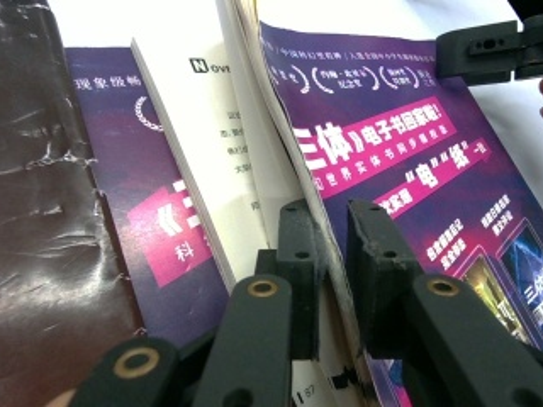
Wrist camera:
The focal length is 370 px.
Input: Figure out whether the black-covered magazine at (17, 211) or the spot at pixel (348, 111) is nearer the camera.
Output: black-covered magazine at (17, 211)
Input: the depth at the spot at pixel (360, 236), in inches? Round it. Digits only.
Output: 3
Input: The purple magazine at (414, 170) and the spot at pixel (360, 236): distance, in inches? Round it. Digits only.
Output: 4
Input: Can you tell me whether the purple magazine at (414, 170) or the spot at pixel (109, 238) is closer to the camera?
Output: spot at pixel (109, 238)
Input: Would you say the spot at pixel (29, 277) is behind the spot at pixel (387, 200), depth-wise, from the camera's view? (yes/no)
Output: no
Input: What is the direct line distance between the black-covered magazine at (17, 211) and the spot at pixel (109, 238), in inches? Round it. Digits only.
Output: 1
